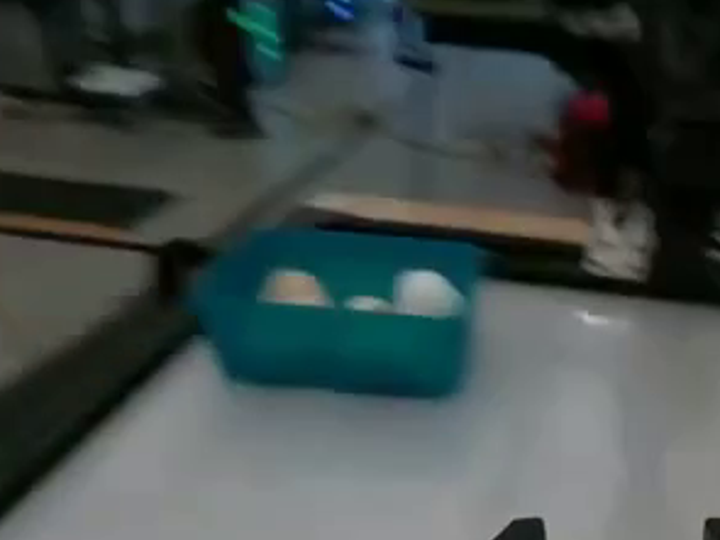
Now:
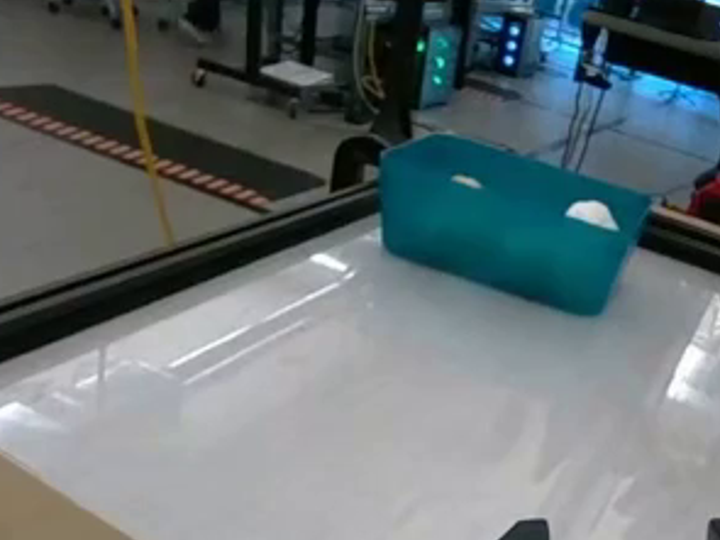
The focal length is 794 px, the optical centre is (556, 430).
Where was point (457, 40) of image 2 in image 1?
[281, 5]
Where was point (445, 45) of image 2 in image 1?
[269, 13]
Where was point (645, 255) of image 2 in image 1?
[495, 289]
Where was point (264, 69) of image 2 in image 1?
[79, 83]
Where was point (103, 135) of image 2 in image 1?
out of view
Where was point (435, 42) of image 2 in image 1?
[257, 12]
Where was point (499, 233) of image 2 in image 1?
[334, 339]
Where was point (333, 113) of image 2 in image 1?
[168, 117]
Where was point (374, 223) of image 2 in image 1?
[207, 347]
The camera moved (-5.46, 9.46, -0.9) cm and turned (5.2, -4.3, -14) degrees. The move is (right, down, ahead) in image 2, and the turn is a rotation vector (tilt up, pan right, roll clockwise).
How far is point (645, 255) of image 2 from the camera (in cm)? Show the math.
In image 1: (495, 289)
Lens distortion: small
Without the rotation = (495, 289) rotated by (-5.2, 4.3, 14) degrees = (581, 359)
Parallax in y = 359 - 255 = 104 px
Pixels from centre = 359 - 430 = -71 px
Depth = (focal length * move down - pixels from centre * move ahead) / parallax = (794 * 9.46 - (-71) * (-0.9)) / 104 = (7511.24 - 63.9) / 104 = 7447.34 / 104 = 71.6 cm
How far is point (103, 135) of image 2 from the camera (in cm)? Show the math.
In image 1: out of view, so can't triangulate
Depth ~ 321.2 cm
